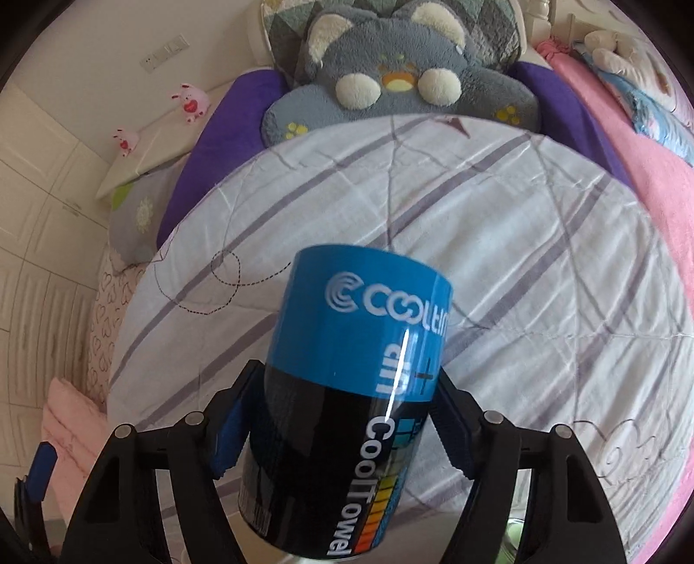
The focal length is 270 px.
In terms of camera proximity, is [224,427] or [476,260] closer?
[224,427]

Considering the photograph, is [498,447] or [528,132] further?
[528,132]

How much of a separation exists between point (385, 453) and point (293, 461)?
0.089 feet

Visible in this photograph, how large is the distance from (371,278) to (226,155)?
508 millimetres

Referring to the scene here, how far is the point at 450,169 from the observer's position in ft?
0.463

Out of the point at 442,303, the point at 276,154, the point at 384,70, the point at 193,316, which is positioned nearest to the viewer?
the point at 442,303

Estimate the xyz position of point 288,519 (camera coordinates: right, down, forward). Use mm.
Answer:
(-17, 70, 62)

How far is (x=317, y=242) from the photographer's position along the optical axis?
14.8cm

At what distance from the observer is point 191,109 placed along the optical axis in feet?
2.160

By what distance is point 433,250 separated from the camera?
0.431 ft

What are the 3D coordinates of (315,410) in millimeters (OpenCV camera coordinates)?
(-7, 31, 69)

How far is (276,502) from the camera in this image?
0.214 feet

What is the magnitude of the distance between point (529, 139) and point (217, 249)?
240 mm

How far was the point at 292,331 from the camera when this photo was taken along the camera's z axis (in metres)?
0.079

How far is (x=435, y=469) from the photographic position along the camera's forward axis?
0.339 feet

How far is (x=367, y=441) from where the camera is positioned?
6.7 cm

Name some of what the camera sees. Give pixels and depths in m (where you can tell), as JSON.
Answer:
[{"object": "striped quilt", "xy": [521, 260], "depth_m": 0.118}, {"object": "pink blanket", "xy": [651, 195]}]

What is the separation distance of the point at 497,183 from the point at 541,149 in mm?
61
